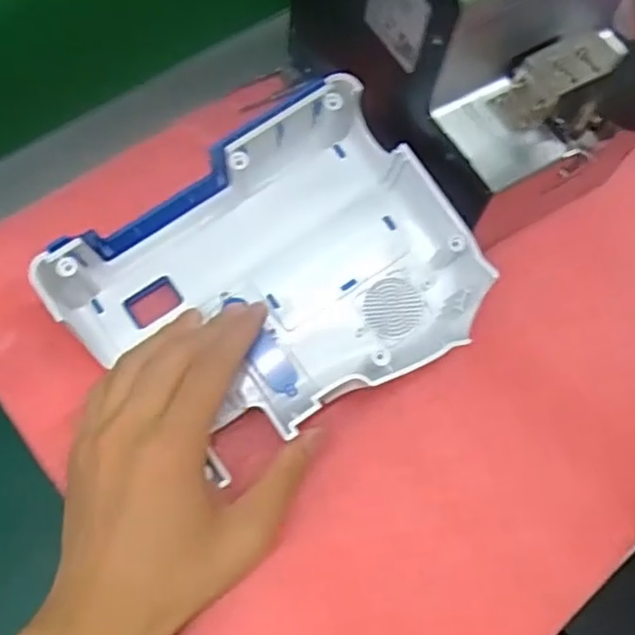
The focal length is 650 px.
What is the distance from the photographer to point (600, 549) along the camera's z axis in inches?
12.49

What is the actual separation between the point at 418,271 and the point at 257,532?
6.02 inches

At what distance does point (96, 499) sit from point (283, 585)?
0.097 meters

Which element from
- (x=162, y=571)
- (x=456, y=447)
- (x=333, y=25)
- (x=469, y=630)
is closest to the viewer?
(x=162, y=571)

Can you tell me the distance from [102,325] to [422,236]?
0.171 meters

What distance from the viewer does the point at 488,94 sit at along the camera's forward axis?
0.321 meters

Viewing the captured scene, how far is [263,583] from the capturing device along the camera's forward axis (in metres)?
0.300

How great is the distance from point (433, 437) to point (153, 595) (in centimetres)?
15.2

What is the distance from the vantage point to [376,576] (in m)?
0.307

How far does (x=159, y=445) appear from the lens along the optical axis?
10.21 inches

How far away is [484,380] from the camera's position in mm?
346

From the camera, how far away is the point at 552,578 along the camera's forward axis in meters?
0.309

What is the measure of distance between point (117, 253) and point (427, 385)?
17.2cm

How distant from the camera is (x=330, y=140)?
0.357 m

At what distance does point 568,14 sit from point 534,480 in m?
0.235

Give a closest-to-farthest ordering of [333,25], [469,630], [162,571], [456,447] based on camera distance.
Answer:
[162,571], [469,630], [456,447], [333,25]

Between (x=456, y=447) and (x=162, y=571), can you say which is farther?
(x=456, y=447)

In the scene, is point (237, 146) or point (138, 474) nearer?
point (138, 474)

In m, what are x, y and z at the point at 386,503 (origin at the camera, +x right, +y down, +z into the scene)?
(0.033, 0.090, 0.317)

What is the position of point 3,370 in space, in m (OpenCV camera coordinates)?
(-0.157, 0.026, 0.326)

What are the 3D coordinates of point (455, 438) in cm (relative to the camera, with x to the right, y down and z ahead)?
(7.0, 6.2, 33.3)

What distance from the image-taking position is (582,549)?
316 millimetres

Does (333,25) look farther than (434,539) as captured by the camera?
Yes
